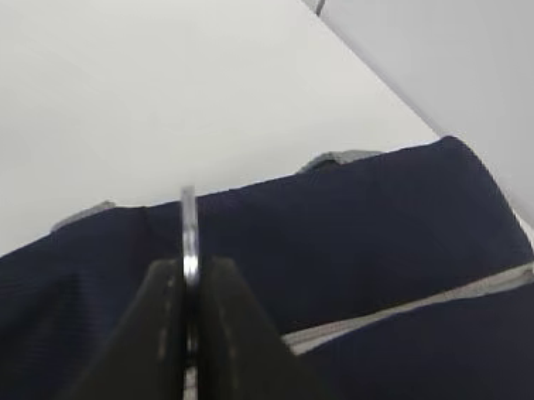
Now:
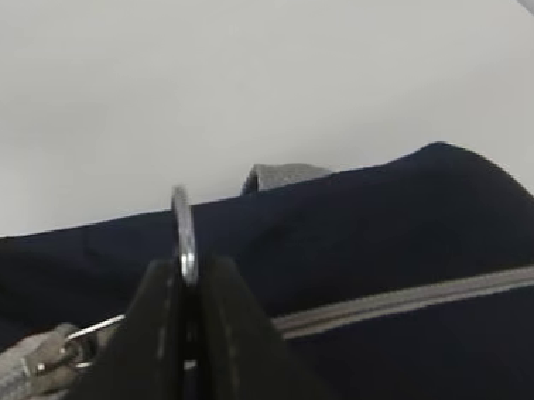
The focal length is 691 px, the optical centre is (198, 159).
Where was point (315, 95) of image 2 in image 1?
[234, 139]
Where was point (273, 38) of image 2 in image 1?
[193, 87]
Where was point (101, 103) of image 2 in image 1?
[35, 133]
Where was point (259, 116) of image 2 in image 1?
[187, 154]
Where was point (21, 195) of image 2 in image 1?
out of view
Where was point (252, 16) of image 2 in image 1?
[172, 65]
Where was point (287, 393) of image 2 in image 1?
on the gripper
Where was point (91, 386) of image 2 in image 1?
on the gripper
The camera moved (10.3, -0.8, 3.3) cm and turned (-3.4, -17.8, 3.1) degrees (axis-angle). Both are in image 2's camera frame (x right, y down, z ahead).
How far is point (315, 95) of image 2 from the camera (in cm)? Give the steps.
In image 1: (234, 139)
Lens distortion: small
Without the rotation = (234, 139) rotated by (3.4, 17.8, -3.1) degrees = (458, 87)
Disparity in x = 458 - 315 = 143 px
Pixels from centre = 458 - 198 = 260 px
Depth = (focal length * move right - pixels from centre * move ahead) / disparity = (691 * 10.3 - 260 * 3.3) / 143 = (7117.3 - 858) / 143 = 6259.3 / 143 = 43.8 cm
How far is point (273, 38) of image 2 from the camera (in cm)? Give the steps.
In image 1: (193, 87)
Lens distortion: small
Without the rotation = (193, 87) rotated by (3.4, 17.8, -3.1) degrees = (410, 35)
Disparity in x = 410 - 273 = 137 px
Pixels from centre = 410 - 198 = 212 px
Depth = (focal length * move right - pixels from centre * move ahead) / disparity = (691 * 10.3 - 212 * 3.3) / 137 = (7117.3 - 699.6) / 137 = 6417.7 / 137 = 46.8 cm
